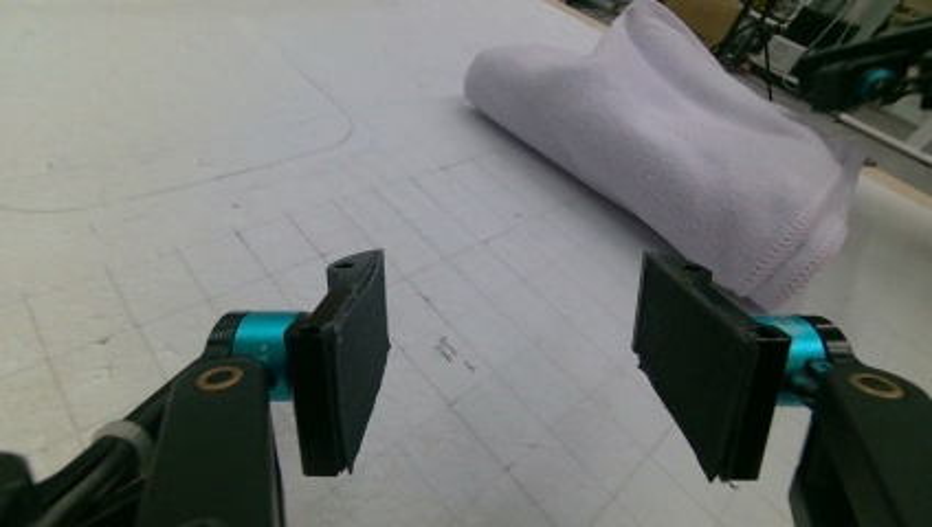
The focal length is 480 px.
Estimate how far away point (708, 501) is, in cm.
13.9
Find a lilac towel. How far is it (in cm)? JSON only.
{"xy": [697, 154], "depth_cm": 20.9}
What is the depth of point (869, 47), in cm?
24.8
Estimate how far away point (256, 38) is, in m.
0.28
